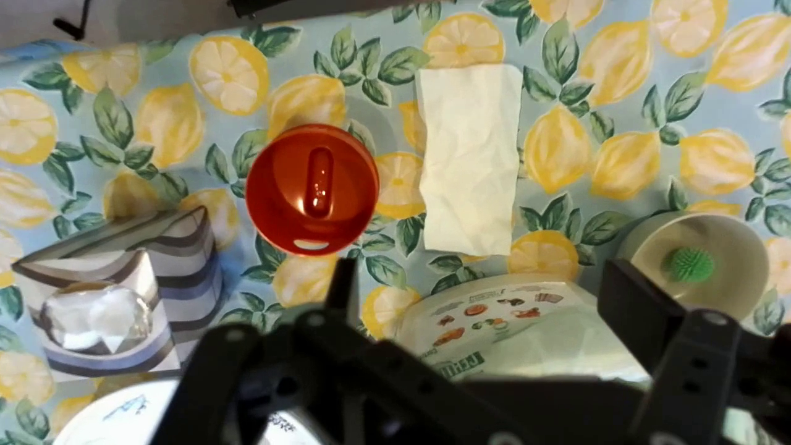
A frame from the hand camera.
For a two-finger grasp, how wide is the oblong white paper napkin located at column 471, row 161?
9.6cm.
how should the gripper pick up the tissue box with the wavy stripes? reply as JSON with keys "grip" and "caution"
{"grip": "close gently on opposite sides of the box", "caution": "don't squeeze hard, thin card could crush"}
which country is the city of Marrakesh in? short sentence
Marrakesh is in Morocco.
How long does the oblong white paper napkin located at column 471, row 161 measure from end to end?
18.8cm.
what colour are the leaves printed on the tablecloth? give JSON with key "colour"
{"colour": "green"}
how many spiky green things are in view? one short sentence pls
There is one spiky green thing in view.
